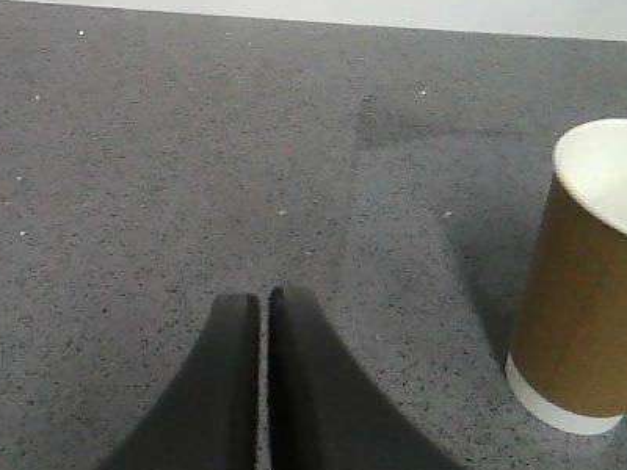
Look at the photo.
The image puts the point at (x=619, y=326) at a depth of 33.8 cm.
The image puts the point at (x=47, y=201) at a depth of 45.9 cm.
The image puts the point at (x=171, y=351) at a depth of 38.8 cm.
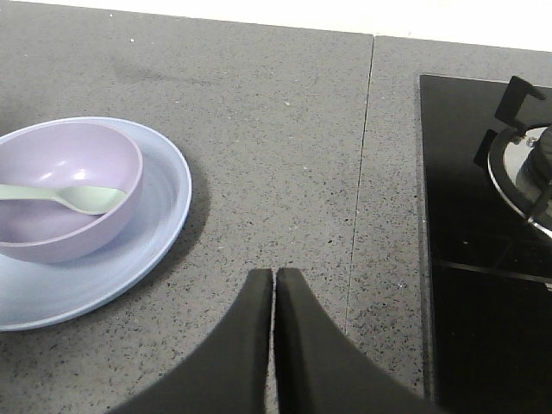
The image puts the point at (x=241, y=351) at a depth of 7.5 cm.
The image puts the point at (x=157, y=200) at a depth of 38.1 cm.
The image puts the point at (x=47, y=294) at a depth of 31.4 cm.
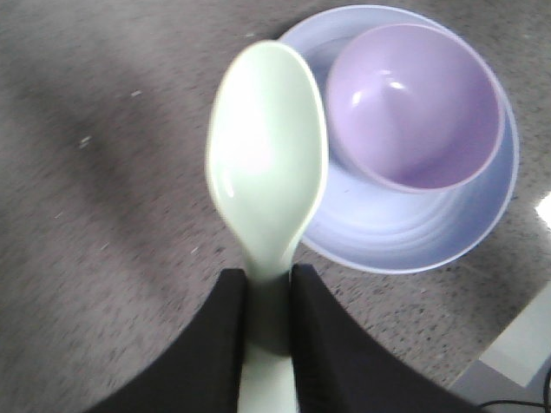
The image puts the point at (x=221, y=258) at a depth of 32.3 cm.
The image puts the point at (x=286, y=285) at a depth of 11.0 cm.
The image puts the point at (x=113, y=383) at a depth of 29.5 cm.
